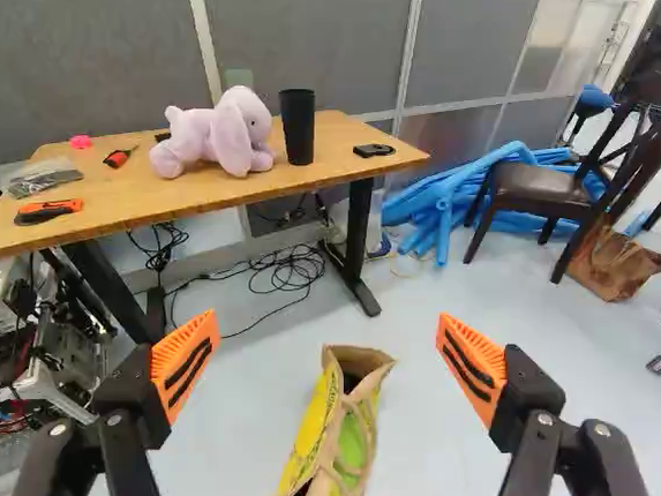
- Locate the floor and estimate the distance from the camera (m). If it isn't there, say "missing".
- x=252, y=393, 0.940 meters
- Point to the yellow-and-green shopping bag, then give the depth in m. If it isn't there, say "missing".
- x=353, y=444, 0.668 meters
- Find the wooden-topped table. Give the pixel, then the depth in m. If it isn't there, say "missing".
- x=120, y=209, 0.555 meters
